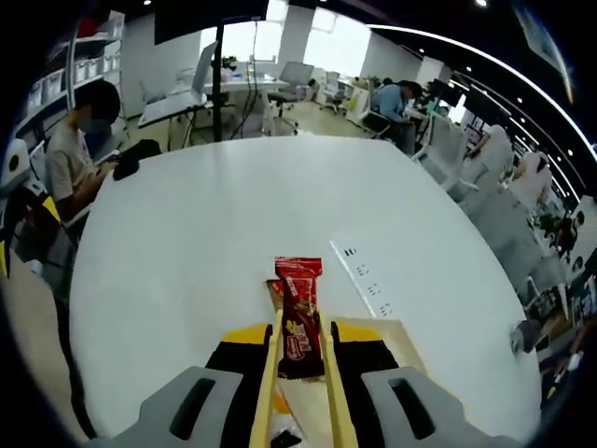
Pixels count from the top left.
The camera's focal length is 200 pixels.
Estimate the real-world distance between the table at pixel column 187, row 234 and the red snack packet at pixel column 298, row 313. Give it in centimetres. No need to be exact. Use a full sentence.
As the crow flies, the table at pixel column 187, row 234 to the red snack packet at pixel column 298, row 313 is 29 cm.

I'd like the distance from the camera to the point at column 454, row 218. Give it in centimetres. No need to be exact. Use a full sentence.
The range from the camera to the point at column 454, row 218 is 53 cm.

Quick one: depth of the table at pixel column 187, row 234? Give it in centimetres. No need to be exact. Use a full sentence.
The table at pixel column 187, row 234 sits 32 cm from the camera.

